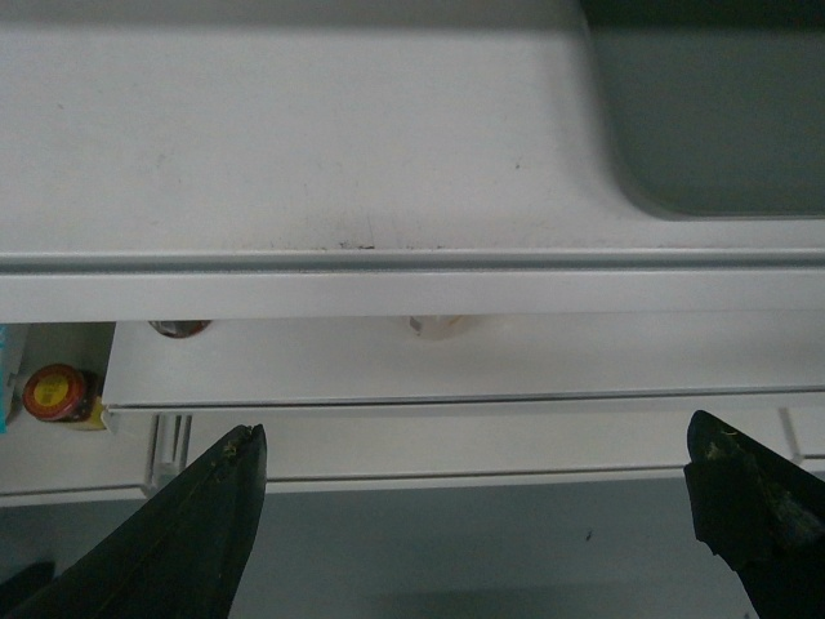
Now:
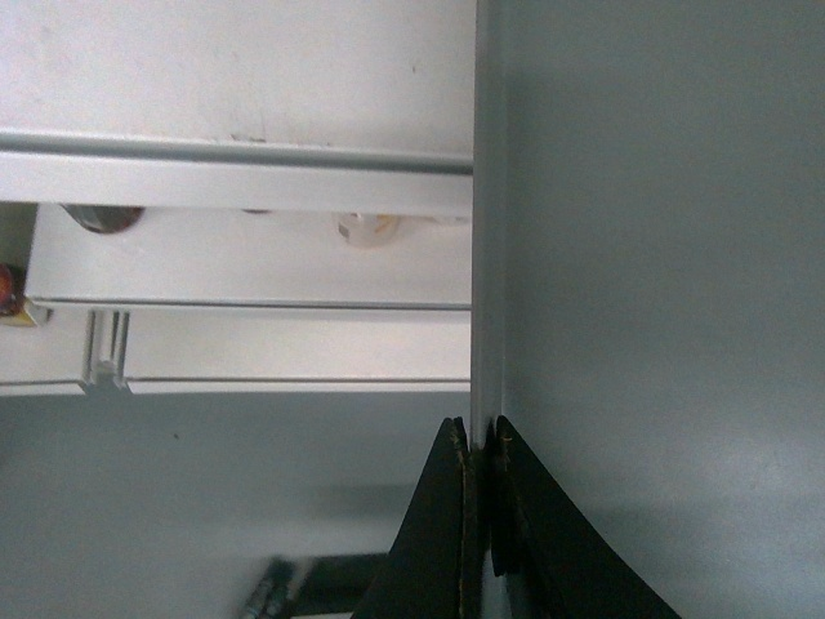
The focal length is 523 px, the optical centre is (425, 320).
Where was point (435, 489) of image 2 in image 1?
on the gripper
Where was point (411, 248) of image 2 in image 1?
[482, 340]
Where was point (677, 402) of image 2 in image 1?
out of view
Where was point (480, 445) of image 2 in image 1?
on the gripper
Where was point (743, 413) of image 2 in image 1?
out of view
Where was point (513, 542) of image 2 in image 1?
on the gripper
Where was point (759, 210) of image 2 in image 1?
out of view
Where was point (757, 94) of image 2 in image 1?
out of view
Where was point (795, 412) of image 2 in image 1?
out of view
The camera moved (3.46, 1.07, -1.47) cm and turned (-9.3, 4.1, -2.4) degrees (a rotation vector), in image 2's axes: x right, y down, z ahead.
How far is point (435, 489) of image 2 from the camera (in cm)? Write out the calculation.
Match in image 1: it moves with the camera, so can't triangulate
Depth ≈ 7.7 cm
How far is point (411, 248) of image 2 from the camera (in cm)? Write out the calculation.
Match in image 1: (482, 340)
Lens distortion: small
Without the rotation = (482, 340) rotated by (9.3, -4.1, 2.4) degrees = (445, 256)
Shift in x = 445 - 411 = 34 px
Pixels from centre = 445 - 425 = 20 px
Depth = (focal length * move right - pixels from centre * move ahead) / shift = (523 * 3.46 - 20 * (-1.47)) / 34 = (1809.58 - (-29.4)) / 34 = 1838.98 / 34 = 54.1 cm
